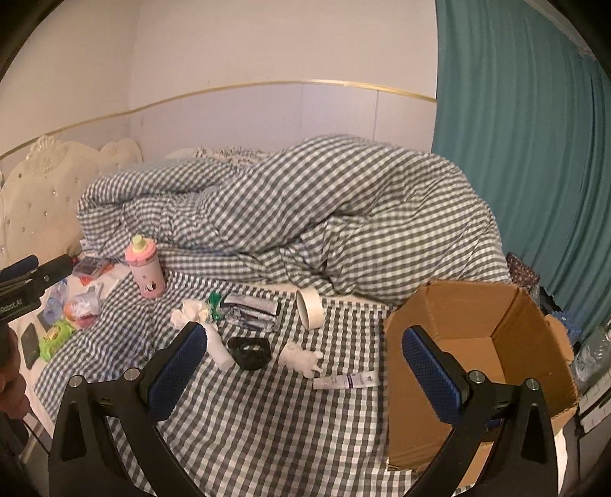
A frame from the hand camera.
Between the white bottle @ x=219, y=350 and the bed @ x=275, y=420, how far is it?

15.5 cm

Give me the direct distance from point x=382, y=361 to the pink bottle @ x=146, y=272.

54.1 cm

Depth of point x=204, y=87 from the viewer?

106.1 cm

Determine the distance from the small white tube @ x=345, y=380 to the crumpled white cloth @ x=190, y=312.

31.5 cm

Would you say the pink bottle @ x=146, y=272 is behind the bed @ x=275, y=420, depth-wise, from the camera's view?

Yep

